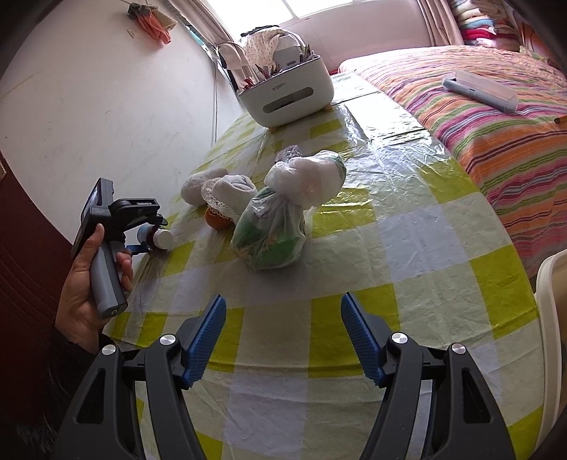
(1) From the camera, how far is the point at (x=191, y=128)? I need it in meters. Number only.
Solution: 0.903
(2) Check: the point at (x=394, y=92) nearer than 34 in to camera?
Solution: yep
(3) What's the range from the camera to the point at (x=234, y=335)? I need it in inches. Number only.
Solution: 6.1
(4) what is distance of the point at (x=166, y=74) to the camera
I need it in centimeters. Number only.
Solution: 74.8
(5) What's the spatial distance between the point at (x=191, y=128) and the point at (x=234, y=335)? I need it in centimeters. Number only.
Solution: 106.2
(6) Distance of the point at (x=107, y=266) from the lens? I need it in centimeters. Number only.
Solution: 18.8
